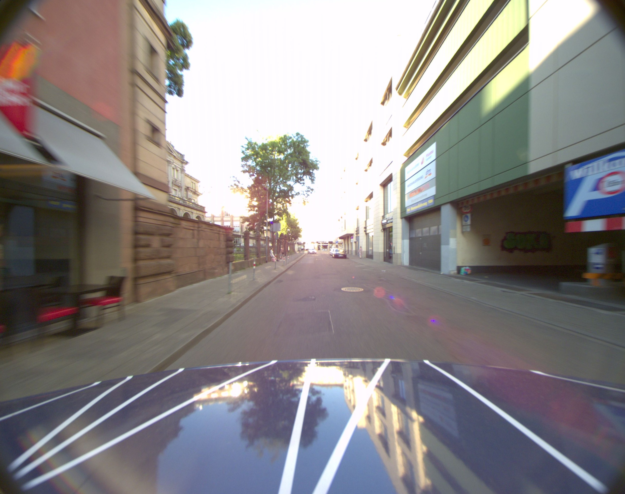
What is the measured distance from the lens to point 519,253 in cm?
1215

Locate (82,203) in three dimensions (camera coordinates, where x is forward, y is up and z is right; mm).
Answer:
(4225, 887, -4455)

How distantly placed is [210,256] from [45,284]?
5434mm

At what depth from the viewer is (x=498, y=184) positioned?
859 centimetres

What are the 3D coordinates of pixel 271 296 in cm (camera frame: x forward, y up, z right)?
(802, -170, -156)

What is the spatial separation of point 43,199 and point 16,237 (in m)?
1.74

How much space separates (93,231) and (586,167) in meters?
12.0

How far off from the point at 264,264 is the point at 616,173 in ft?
60.4

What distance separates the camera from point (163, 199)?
264 inches

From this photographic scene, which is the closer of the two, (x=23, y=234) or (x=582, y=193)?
(x=23, y=234)

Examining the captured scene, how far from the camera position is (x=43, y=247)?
4.53 metres

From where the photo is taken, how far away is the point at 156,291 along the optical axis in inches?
245

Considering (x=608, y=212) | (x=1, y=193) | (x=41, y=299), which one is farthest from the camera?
(x=608, y=212)

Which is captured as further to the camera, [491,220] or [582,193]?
[491,220]

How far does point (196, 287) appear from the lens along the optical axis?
27.5 ft

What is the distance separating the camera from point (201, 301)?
6.60m

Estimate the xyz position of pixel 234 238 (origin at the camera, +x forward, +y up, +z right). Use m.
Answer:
(12.91, 0.62, -4.69)

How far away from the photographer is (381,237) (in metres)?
23.7

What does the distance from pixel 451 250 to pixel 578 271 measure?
696 centimetres

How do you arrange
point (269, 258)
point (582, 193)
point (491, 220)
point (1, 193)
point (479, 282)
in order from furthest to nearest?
1. point (269, 258)
2. point (491, 220)
3. point (479, 282)
4. point (582, 193)
5. point (1, 193)

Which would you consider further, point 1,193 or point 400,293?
point 400,293

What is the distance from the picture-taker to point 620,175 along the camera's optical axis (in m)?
5.22

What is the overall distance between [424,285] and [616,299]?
5.17 meters
